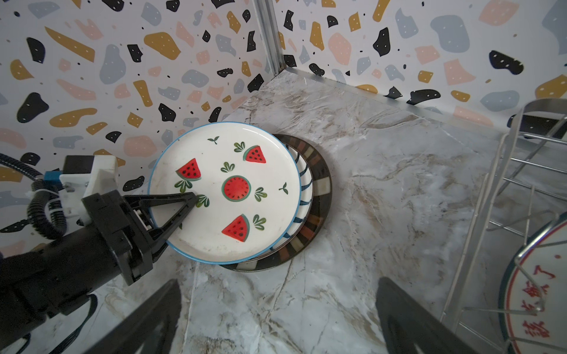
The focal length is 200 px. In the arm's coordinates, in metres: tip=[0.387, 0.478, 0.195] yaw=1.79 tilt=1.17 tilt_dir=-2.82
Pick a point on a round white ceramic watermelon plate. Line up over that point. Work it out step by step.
Round white ceramic watermelon plate: at (233, 189)
Going straight down, the gripper lands at: (315, 325)
Error right in the image: about -0.100 m
Error up in the image: about 0.152 m
Image right, in the arm's axes = (cos(yaw), sin(yaw)) = (cos(1.79), sin(1.79)) = (-0.217, 0.976)
Image up, in the arm's axes = (-sin(yaw), cos(yaw)) = (-0.976, -0.217)
Move = error right * image right + error up * image up = -0.100 * (-0.217, 0.976) + 0.152 * (-0.976, -0.217) = (-0.127, -0.131) m
Target = tip + move = (0.387, 0.478) + (-0.127, -0.131) = (0.260, 0.347) m
Distance to move = sqrt((-0.127)^2 + (-0.131)^2) = 0.182 m
Lined up to begin with (within 0.02 m)? 0.182 >= 0.02, so no
